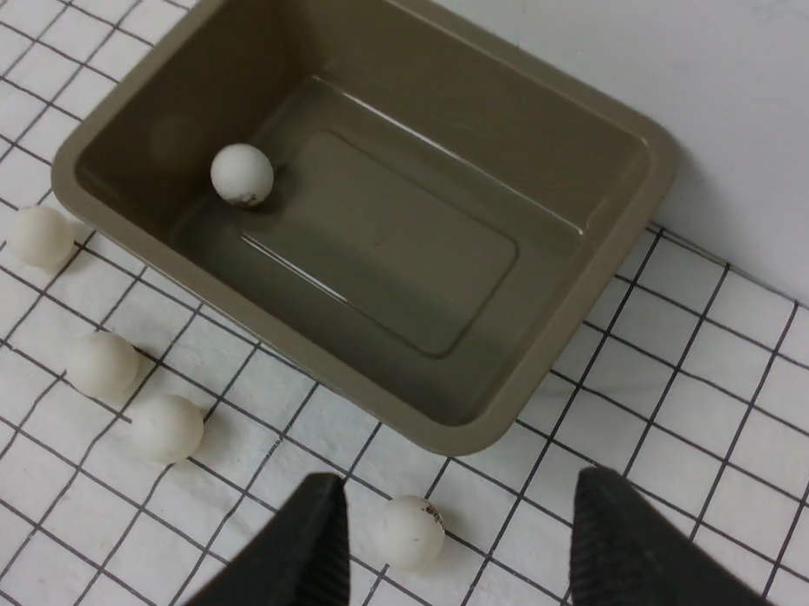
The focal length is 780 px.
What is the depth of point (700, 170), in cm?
46.8
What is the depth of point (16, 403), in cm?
49.4
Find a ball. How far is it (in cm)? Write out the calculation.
Position in the image: (241, 171)
Edges: (213, 160), (271, 189)
Span in the image = sqrt((271 - 213)^2 + (189 - 160)^2) = 65 px
Actual span ≈ 4.1 cm
Distance from the camera = focal length * actual span / span in the image = 780 * 4.1 / 65 = 49.2 cm
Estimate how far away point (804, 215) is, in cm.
44.5
